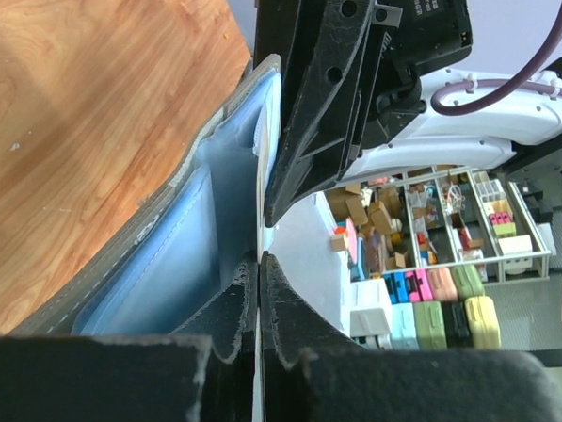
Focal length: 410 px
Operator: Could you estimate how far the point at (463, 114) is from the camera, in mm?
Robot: ~355 millimeters.
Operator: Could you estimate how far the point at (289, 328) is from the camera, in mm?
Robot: ~80 millimeters.
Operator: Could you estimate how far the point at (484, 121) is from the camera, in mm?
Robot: ~406 millimeters.
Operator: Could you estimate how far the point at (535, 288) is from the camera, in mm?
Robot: ~4286 millimeters.
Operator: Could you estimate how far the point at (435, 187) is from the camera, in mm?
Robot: ~4895 millimeters.
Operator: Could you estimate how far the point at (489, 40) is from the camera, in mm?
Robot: ~671 millimeters.
